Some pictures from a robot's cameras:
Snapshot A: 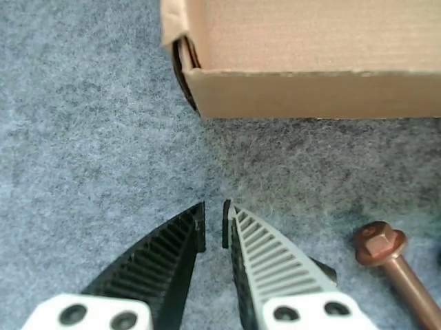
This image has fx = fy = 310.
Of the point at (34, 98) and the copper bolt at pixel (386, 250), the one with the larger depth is the point at (34, 98).
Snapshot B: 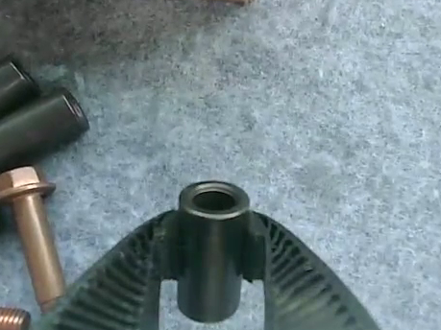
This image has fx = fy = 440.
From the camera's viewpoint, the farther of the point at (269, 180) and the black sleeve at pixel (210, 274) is the point at (269, 180).
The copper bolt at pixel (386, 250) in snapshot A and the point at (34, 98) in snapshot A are 14 cm apart.
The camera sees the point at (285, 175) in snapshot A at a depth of 13 cm.
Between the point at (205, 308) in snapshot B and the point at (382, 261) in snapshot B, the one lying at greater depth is the point at (382, 261) in snapshot B.
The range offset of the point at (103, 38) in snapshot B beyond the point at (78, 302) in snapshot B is 8 cm.
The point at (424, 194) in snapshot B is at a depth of 16 cm.
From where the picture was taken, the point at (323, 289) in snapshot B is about 9 cm away.
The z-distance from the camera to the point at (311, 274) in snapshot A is 9 cm.
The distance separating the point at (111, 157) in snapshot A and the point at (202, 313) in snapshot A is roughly 7 cm.
